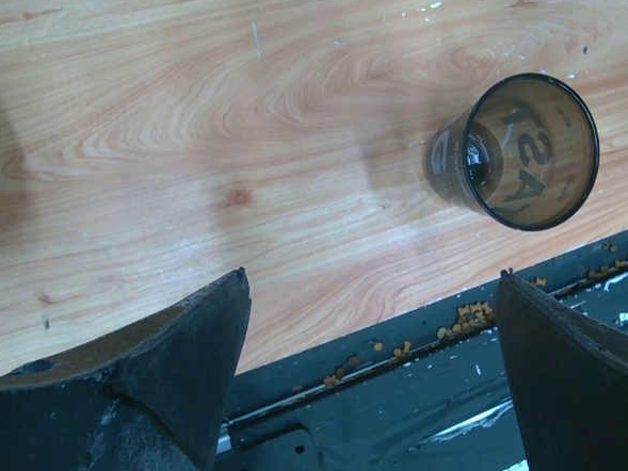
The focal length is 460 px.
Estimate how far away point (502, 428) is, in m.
0.37
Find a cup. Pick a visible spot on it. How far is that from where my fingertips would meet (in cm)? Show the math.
Where the fingertips would meet: pixel (371, 282), depth ~ 14.9 cm
Cup: pixel (513, 159), depth ~ 33.0 cm
Ahead = object depth - fingertip depth = 33.0 - 14.9 = 18.1 cm
Right of the fingertips ~ 10.0 cm
Down from the fingertips ~ -6.7 cm
Straight-line distance = sqrt(ahead**2 + right**2 + down**2) = sqrt(18.1**2 + 10.0**2 + (-6.7)**2) = 21.7 cm
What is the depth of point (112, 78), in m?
0.28
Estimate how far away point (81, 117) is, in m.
0.28
